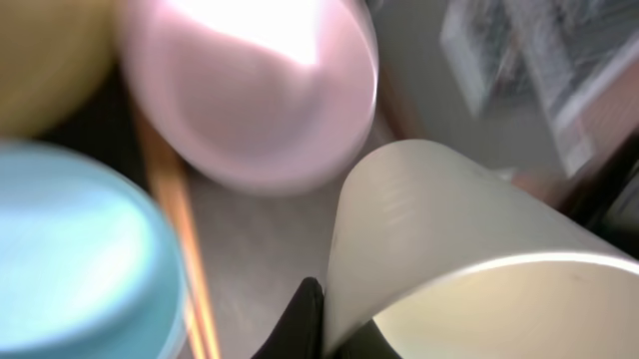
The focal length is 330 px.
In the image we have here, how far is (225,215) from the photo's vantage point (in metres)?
0.188

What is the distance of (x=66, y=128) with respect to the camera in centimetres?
15.5

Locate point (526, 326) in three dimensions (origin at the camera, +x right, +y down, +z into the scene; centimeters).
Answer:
(7.3, 5.2, 11.4)

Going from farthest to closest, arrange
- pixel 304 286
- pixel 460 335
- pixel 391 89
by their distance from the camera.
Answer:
pixel 391 89 → pixel 460 335 → pixel 304 286

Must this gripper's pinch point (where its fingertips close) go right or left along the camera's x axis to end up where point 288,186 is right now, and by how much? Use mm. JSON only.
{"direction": "left", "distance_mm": 20}

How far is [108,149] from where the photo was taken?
0.532ft

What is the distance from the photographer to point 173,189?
0.176 metres

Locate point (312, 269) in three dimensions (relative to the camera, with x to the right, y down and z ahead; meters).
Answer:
(-0.006, 0.059, 0.212)

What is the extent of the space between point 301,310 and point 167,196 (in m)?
0.130

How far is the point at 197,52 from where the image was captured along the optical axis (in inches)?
6.90

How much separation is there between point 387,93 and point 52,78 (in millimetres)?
188

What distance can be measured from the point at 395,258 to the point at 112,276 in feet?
0.523

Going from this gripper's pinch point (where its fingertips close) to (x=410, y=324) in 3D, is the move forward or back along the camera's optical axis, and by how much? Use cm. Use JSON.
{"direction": "forward", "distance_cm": 3.0}

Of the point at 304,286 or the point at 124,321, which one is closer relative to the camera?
the point at 304,286

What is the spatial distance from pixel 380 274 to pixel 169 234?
141 millimetres

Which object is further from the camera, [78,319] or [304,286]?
[78,319]

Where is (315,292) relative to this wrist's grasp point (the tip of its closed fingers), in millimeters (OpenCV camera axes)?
(-1, -5, -13)

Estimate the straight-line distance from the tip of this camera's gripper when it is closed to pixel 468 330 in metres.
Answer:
0.066

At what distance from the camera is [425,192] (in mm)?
93

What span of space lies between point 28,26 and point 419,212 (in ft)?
0.617

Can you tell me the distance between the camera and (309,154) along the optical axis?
19.4 centimetres

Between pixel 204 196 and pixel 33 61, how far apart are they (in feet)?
0.324

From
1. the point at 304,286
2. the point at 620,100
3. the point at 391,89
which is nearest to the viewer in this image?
the point at 304,286

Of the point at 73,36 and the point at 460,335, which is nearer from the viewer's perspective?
the point at 460,335

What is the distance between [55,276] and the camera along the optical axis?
15.7cm

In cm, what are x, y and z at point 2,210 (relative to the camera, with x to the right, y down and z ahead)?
(-14.6, 1.4, 14.7)

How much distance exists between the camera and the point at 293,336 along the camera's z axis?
63 millimetres
